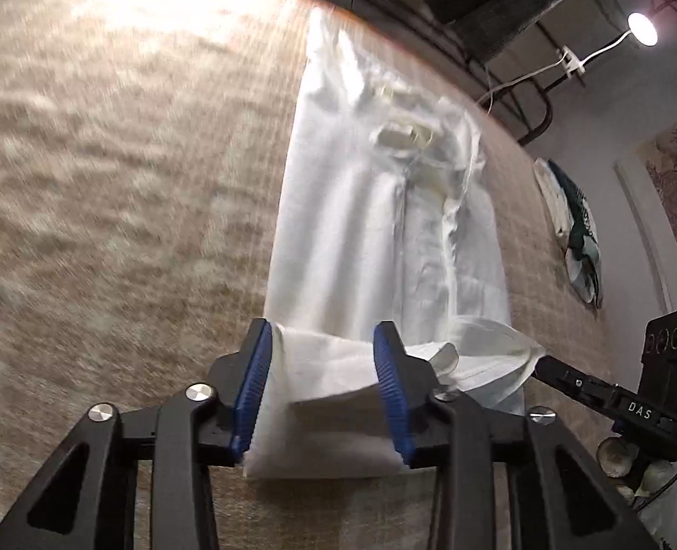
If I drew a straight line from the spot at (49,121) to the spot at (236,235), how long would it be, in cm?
13.9 cm.
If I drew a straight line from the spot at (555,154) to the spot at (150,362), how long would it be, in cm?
169.1 cm.
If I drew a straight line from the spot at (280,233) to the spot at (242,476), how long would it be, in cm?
13.0 cm.
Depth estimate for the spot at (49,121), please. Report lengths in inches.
4.8 in.
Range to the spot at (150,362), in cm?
12.9 cm.
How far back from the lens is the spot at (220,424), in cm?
7.2 cm.
